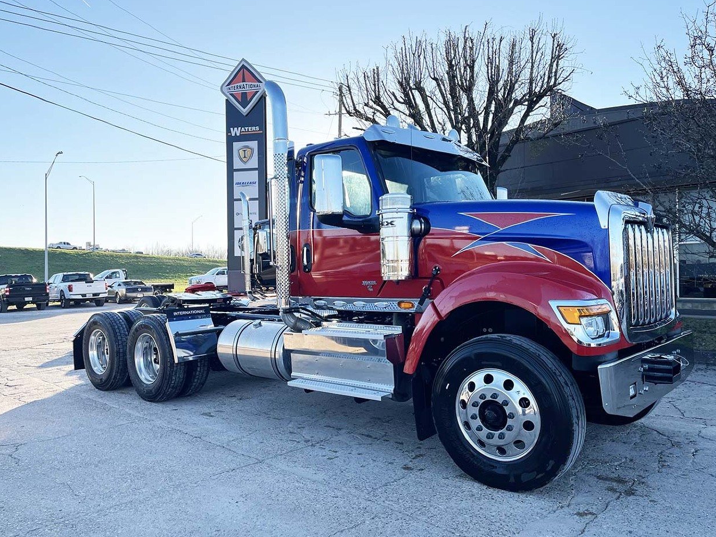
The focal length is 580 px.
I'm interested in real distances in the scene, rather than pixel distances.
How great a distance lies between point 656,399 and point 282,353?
125 inches

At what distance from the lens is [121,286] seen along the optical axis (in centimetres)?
2972

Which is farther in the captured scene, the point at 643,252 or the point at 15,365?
the point at 15,365

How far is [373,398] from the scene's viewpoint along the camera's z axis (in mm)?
4474

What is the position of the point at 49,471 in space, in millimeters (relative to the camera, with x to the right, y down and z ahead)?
(-2312, 1521, 4353)

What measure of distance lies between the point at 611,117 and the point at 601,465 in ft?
50.5

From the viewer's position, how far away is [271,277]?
20.8 ft

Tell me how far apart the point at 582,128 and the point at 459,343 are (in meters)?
14.2

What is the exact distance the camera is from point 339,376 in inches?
191

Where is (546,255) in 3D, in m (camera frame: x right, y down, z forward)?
(1.37, -0.10, 4.22)

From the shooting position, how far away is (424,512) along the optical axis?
3558 mm

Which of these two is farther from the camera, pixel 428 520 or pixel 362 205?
pixel 362 205

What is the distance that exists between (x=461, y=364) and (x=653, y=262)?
1742 mm

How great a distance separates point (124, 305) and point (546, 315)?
89.1 ft

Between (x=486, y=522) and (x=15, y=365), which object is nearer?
(x=486, y=522)

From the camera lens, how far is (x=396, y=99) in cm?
1767

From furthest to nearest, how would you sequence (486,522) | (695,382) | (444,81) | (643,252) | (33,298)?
1. (33,298)
2. (444,81)
3. (695,382)
4. (643,252)
5. (486,522)

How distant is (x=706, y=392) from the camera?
6.62 m

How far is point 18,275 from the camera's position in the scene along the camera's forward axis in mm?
26977

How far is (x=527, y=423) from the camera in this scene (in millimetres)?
3761

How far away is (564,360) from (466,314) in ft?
2.55

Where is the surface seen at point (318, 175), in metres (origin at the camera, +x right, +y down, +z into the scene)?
(-0.32, -0.75, 4.69)

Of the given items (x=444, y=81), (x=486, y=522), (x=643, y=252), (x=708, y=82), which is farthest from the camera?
(x=444, y=81)
